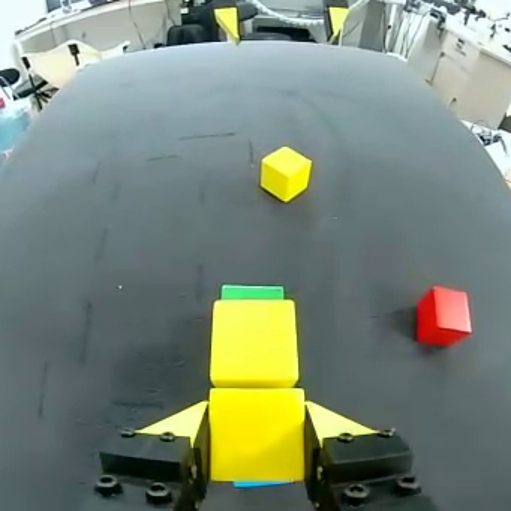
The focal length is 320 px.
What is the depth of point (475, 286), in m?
0.228
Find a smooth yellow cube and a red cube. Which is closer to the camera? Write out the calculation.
Smooth yellow cube: at (252, 331), depth ~ 10.8 cm
Red cube: at (442, 309), depth ~ 18.4 cm
Depths: 10.8 < 18.4
Answer: smooth yellow cube
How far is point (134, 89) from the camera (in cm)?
38.7
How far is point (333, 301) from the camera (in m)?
0.219
